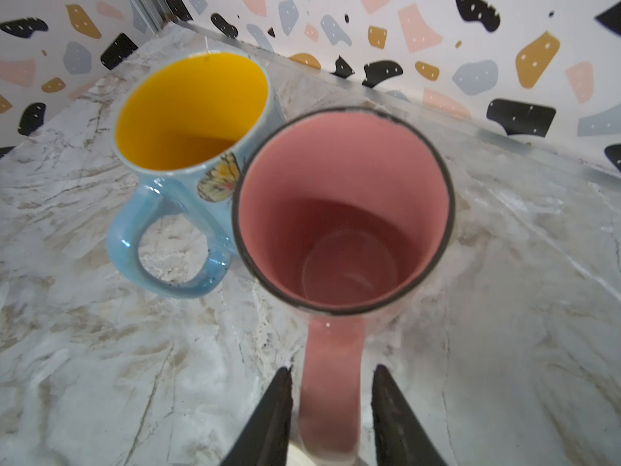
the blue mug seen at <199, 115> from gripper fingertips	16.5 cm.
